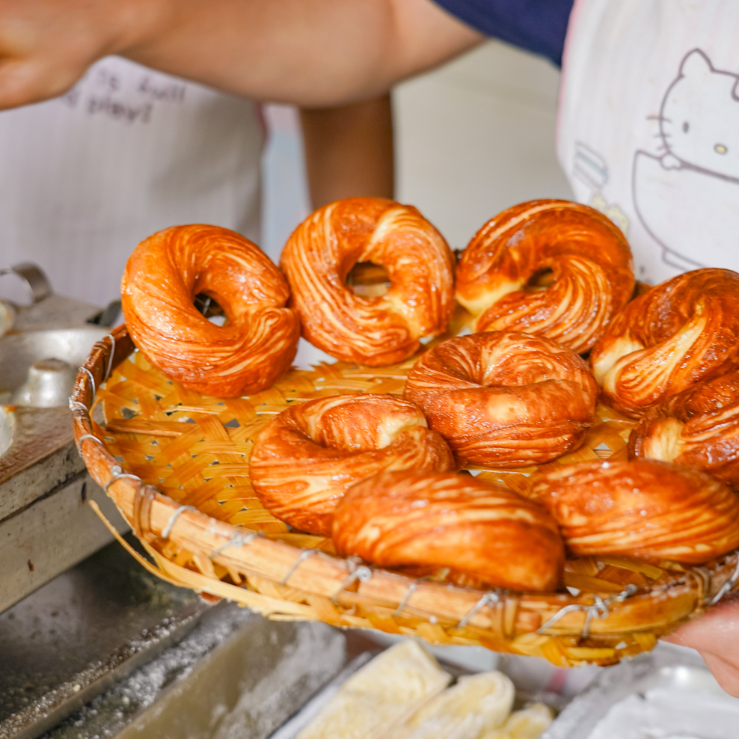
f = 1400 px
### Tell me how far into the scene the bamboo basket rim sits, measured from the camera. (Unit: centimetres)
about 57 centimetres

### Tell me how far into the scene the golden brown donut near (452, 529) sits, measured from the camera. (Unit: centimetres)
about 59 centimetres

### Tell me how far into the scene the surface at (679, 566) sits, measured from the camera. (Unit: centimetres)
about 60 centimetres

### Tell me how far into the scene the surface at (590, 505) sits, measured from the camera. (Unit: centimetres)
about 61 centimetres

### Tell me how far into the scene the surface at (116, 371) sits, measured from the camera. (Unit: centimetres)
about 75 centimetres

### Tell me how far into the scene the surface at (527, 230) sits, measured from the camera. (Unit: centimetres)
about 79 centimetres

### Using depth, how far is the golden brown donut near (452, 529) from the bamboo basket rim near (381, 589)? (Unit: centimetres)
about 4 centimetres

